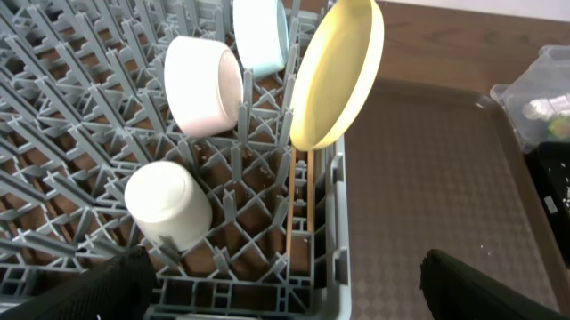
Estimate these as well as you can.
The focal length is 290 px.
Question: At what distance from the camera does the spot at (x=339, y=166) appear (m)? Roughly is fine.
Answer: Somewhere near 0.30 m.

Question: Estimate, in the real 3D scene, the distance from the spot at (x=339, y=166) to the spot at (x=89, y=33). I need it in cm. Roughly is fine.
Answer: 36 cm

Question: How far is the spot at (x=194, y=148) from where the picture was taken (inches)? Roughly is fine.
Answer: Somewhere near 15 in.

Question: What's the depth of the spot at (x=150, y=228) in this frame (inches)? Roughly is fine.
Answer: Looks like 10 in.

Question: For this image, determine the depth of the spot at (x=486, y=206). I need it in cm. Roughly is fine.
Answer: Its depth is about 40 cm.

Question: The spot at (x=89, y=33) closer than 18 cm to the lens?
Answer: No

